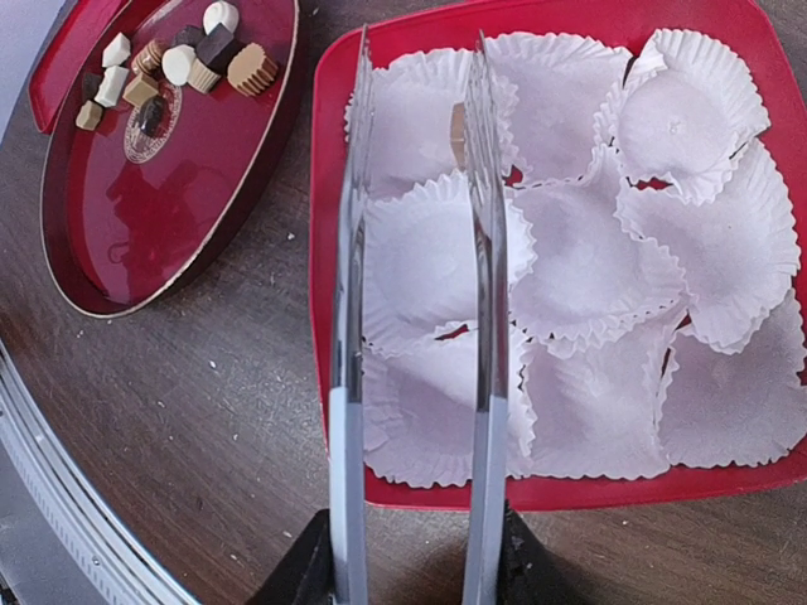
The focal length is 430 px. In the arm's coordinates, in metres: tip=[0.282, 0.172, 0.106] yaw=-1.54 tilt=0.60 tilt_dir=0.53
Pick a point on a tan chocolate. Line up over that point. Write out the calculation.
Tan chocolate: at (254, 69)
Spot straight below the gripper: (416, 528)
Gap right in the image ≈ -0.115 m
Gap up in the image ≈ 0.200 m
Image right, in the arm's axes = (cos(yaw), sin(yaw)) = (cos(-1.54), sin(-1.54)) = (0.031, -1.000)
Image up, in the arm's axes = (-sin(yaw), cos(yaw)) = (1.000, 0.031)
Move = gap right × image right + gap up × image up = -0.115 × (0.031, -1.000) + 0.200 × (1.000, 0.031) = (0.196, 0.121) m
New position = tip + move = (0.282, 0.172) + (0.196, 0.121) = (0.478, 0.293) m
Length of the move = √(0.196² + 0.121²) = 0.230 m
Lined up before moving (within 0.02 m)? 0.230 ≥ 0.02, so no
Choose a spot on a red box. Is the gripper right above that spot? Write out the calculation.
Red box: at (738, 24)
Spot straight below the gripper: (416, 528)
Gap right in the image ≈ 0.125 m
Gap up in the image ≈ 0.164 m
Image right, in the arm's axes = (cos(yaw), sin(yaw)) = (cos(-1.54), sin(-1.54)) = (0.031, -1.000)
Image up, in the arm's axes = (-sin(yaw), cos(yaw)) = (1.000, 0.031)
Move = gap right × image right + gap up × image up = 0.125 × (0.031, -1.000) + 0.164 × (1.000, 0.031) = (0.168, -0.120) m
New position = tip + move = (0.282, 0.172) + (0.168, -0.120) = (0.450, 0.052) m
Length of the move = √(0.168² + (-0.120)²) = 0.206 m
Lined up (within 0.02 m)? 0.206 ≥ 0.02, so no
